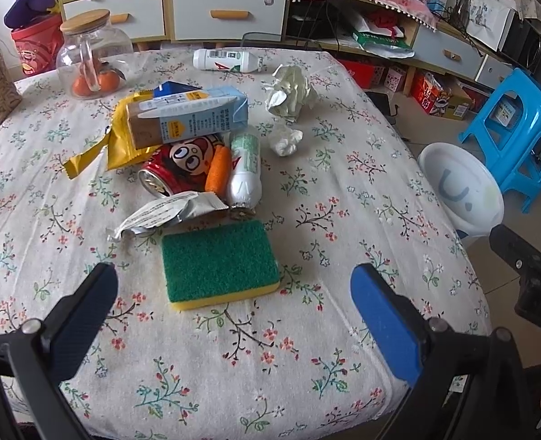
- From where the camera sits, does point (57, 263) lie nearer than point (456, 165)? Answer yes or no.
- yes
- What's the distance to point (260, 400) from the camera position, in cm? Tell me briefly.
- It's roughly 18 cm from the lens.
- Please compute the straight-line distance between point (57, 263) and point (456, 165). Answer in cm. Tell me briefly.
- About 63 cm, straight-line.
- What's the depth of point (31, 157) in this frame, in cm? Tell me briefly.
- I'd estimate 27 cm.
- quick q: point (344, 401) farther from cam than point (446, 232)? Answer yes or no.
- no
